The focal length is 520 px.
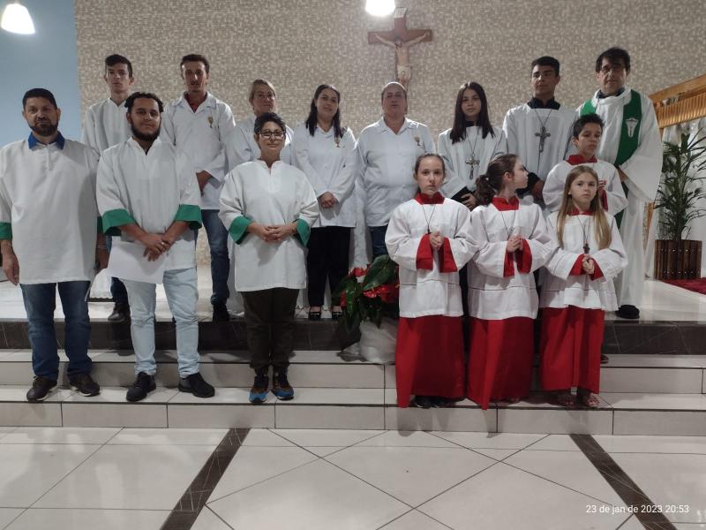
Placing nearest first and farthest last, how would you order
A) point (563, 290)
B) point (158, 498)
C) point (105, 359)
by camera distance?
point (158, 498) < point (563, 290) < point (105, 359)

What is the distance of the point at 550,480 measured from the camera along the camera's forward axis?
206 centimetres

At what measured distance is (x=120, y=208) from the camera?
255 centimetres

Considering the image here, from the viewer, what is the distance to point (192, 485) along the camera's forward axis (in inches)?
81.0

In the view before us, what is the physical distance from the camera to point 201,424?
2605 millimetres

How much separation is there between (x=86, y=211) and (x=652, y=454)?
9.66 ft

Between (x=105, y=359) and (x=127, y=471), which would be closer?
(x=127, y=471)

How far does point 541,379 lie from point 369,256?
152cm

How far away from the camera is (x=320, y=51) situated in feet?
19.7

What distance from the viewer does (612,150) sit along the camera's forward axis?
124 inches

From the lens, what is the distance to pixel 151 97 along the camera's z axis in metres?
2.62

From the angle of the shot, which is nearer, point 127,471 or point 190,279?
point 127,471

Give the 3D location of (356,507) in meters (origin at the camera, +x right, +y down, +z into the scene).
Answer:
(0.01, 0.88, 1.89)

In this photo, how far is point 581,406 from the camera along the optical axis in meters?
2.51

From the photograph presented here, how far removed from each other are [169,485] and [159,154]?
1558 millimetres

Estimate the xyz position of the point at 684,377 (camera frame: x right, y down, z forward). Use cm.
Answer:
(173, 59, 272)

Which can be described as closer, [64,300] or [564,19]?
[64,300]

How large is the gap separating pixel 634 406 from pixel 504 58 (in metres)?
4.50

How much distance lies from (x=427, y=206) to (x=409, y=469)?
1182 mm

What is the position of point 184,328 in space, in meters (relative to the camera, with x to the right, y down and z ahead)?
(-0.86, 0.32, 2.67)

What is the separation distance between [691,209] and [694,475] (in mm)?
4020

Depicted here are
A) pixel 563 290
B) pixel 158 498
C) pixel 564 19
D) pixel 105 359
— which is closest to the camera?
pixel 158 498

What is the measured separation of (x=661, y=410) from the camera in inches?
97.7
